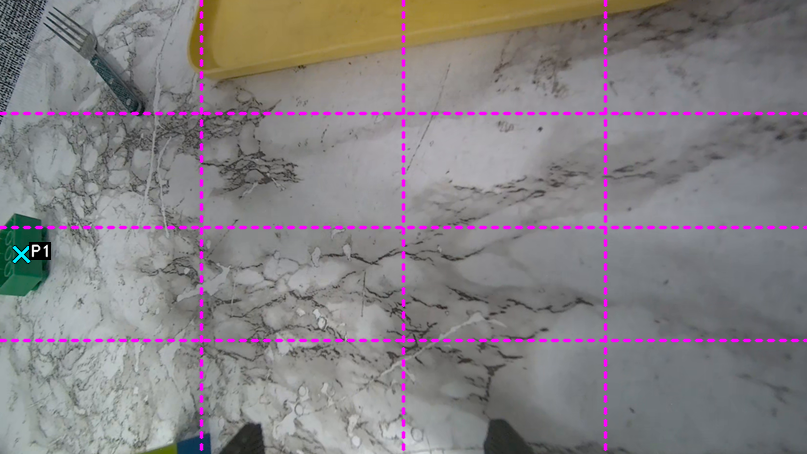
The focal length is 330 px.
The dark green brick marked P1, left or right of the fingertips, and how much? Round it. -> The lateral move that lines the hand up with the dark green brick marked P1 is 32 cm to the left.
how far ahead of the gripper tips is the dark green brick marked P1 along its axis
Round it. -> The forward offset of the dark green brick marked P1 from the gripper's fingertips along the approach axis is 20 cm.
